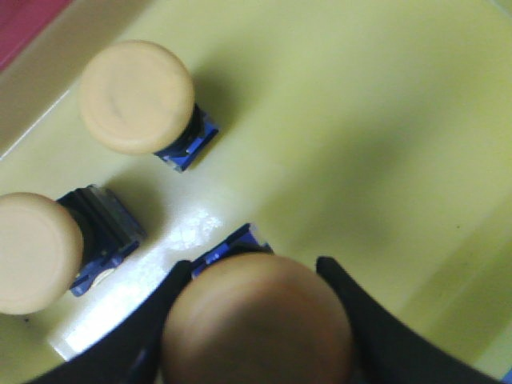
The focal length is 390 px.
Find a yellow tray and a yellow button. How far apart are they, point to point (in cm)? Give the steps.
Yellow tray: at (362, 147), depth ~ 20.4 cm
Yellow button: at (42, 240), depth ~ 12.7 cm
Difference across the image ~ 12.9 cm
Depth difference = 20.4 - 12.7 = 7.7 cm
Distance = sqrt(difference across the image**2 + depth difference**2) = sqrt(12.9**2 + 7.7**2) = 15.0 cm
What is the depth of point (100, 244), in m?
0.163
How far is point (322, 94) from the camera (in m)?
0.206
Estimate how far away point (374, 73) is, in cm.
20.6
